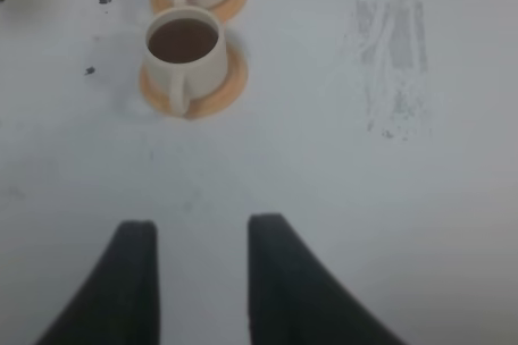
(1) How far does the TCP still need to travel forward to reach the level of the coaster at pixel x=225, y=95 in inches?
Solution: 12.1 inches.
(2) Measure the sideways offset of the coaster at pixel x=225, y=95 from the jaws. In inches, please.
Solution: 1.3 inches to the right.
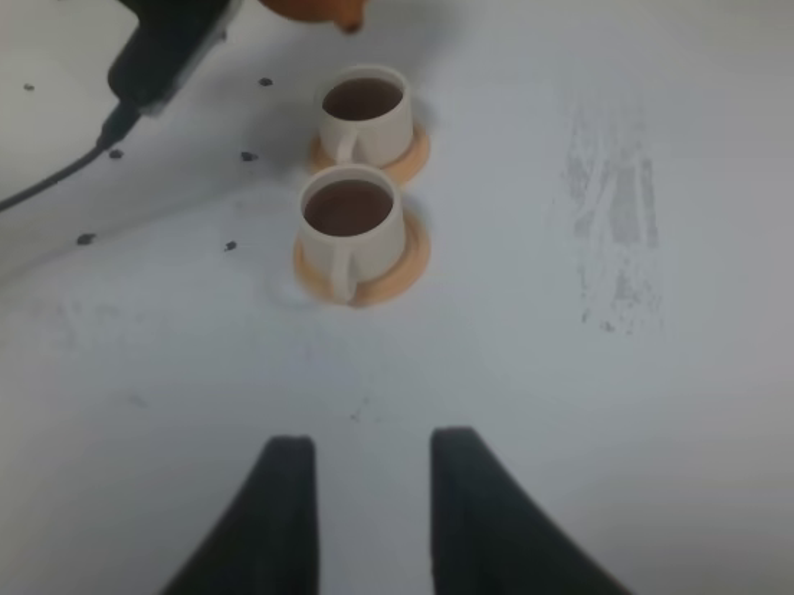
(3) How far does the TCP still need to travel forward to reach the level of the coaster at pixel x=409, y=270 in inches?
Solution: 12.3 inches.
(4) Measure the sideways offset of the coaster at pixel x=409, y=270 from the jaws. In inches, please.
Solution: 1.5 inches to the right.
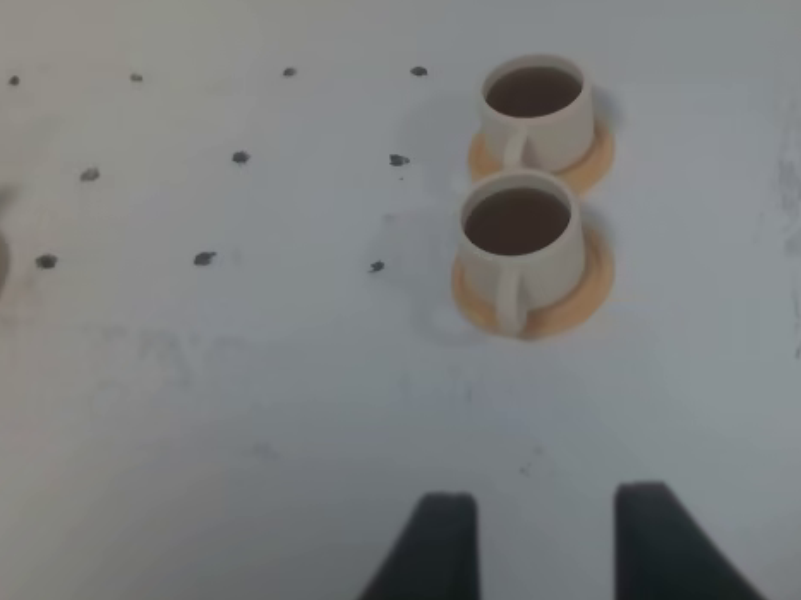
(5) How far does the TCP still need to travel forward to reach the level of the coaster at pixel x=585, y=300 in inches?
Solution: 12.2 inches.
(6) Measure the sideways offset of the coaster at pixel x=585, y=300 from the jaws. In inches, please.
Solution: 1.4 inches to the right.
